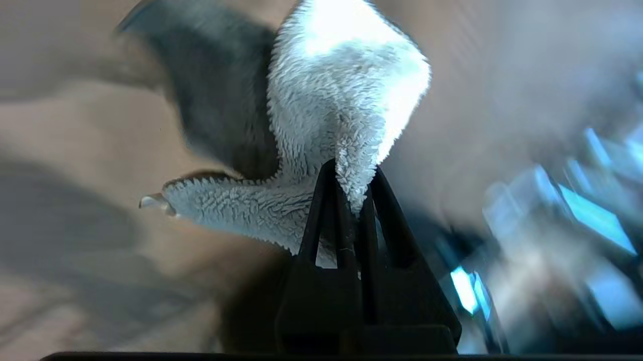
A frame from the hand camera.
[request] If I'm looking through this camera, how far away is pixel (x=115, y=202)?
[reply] Close to 36.7 centimetres.
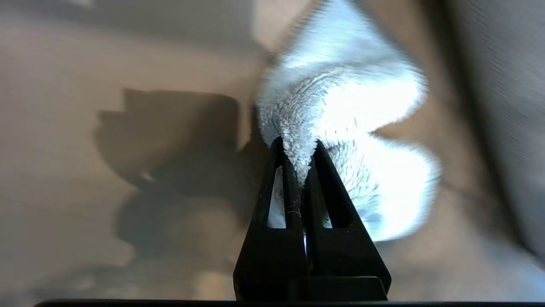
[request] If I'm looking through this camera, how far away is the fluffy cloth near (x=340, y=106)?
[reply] Close to 14.4 centimetres.
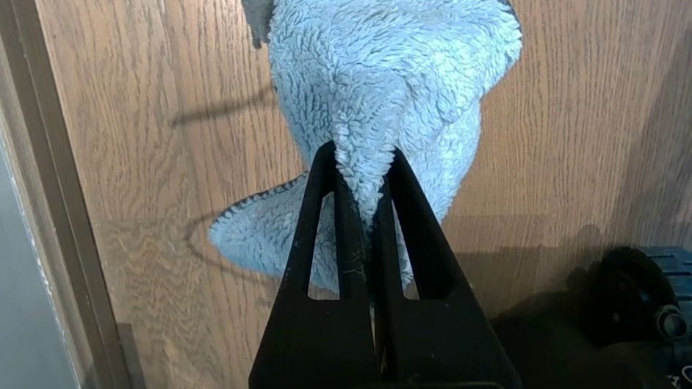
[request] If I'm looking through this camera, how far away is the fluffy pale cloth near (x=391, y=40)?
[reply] Close to 13.1 centimetres.
